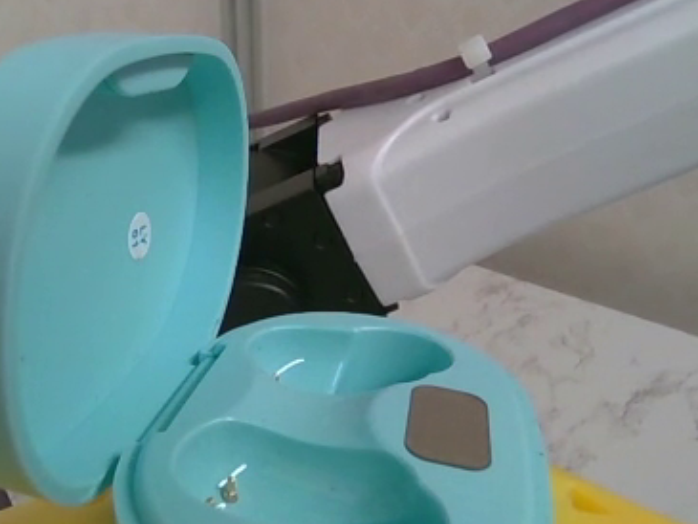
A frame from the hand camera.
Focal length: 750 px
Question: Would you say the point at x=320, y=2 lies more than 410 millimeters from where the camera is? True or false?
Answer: True

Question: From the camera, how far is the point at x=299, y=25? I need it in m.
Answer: 0.863 meters

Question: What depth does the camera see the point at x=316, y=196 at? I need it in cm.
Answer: 23.4 centimeters

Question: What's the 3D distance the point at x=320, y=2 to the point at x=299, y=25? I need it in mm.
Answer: 40 millimeters

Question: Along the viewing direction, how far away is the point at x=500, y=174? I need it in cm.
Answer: 23.6 centimeters

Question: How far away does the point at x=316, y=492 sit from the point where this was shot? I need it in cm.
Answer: 7.3 centimeters

